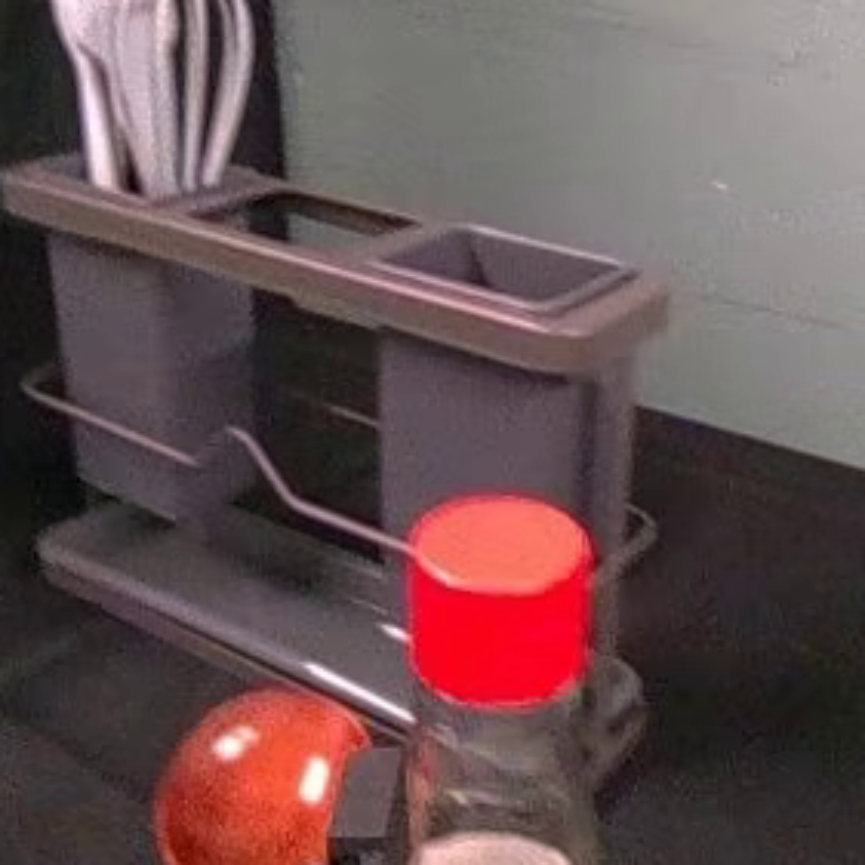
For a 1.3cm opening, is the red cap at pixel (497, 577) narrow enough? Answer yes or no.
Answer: no
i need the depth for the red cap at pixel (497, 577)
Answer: 18.5cm
